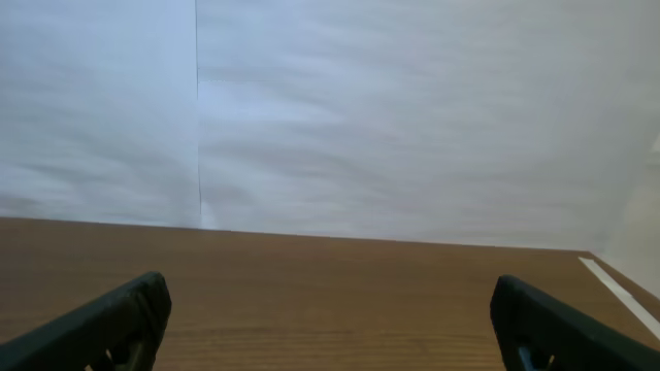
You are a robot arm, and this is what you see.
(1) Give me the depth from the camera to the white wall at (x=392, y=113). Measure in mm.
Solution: 598
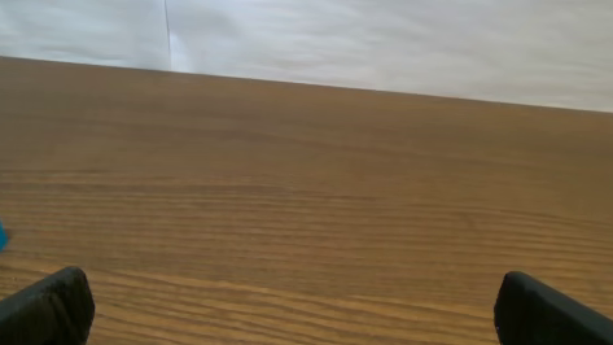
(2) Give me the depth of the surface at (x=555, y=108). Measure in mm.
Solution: 632
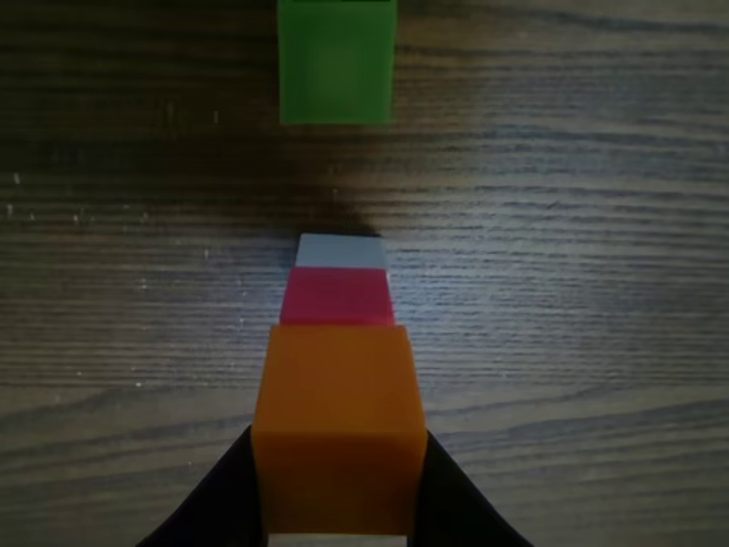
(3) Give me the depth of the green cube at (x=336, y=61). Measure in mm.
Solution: 111
